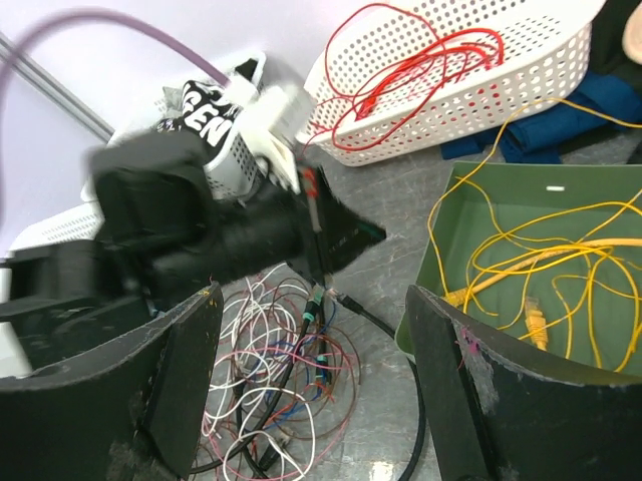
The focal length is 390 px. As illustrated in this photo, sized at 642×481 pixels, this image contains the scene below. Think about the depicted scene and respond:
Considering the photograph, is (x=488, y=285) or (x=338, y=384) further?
(x=338, y=384)

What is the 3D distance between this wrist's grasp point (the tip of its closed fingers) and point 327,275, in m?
0.17

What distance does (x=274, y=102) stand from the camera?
0.27 meters

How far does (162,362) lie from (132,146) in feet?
0.57

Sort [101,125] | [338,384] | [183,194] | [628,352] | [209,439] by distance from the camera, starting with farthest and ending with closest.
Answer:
[101,125] → [209,439] → [338,384] → [628,352] → [183,194]

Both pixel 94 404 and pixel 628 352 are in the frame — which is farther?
pixel 628 352

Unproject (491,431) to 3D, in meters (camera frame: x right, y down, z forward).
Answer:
(0.035, 0.038, 0.078)

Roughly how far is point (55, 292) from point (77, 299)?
0.63 inches

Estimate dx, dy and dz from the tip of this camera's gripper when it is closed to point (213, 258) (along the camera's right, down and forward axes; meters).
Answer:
(-0.072, -0.009, 0.123)

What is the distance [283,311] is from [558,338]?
280mm

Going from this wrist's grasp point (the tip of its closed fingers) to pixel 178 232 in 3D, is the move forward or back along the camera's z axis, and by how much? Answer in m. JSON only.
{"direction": "forward", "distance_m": 0.095}

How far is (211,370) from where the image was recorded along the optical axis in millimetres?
132

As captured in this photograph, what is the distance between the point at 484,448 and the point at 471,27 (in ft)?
1.91

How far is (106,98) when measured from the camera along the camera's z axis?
82.0cm

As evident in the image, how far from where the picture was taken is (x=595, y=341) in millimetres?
310

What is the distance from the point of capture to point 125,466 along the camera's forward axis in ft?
0.25

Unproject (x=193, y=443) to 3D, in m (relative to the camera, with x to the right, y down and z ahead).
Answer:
(-0.037, 0.059, 0.113)

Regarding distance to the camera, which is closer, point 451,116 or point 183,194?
point 183,194

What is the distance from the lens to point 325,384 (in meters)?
0.40

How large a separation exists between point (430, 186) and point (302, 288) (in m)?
0.20

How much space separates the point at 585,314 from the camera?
1.058 ft

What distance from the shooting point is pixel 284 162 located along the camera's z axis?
0.919 feet

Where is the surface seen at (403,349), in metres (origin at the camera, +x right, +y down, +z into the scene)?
(0.071, 0.091, 0.330)

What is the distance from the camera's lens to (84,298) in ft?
0.76

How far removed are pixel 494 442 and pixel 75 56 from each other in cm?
91.8

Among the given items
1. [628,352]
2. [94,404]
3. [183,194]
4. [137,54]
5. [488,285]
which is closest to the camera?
[94,404]

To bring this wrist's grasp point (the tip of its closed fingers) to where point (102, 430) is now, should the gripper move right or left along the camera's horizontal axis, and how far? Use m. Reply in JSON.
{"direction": "left", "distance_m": 0.035}
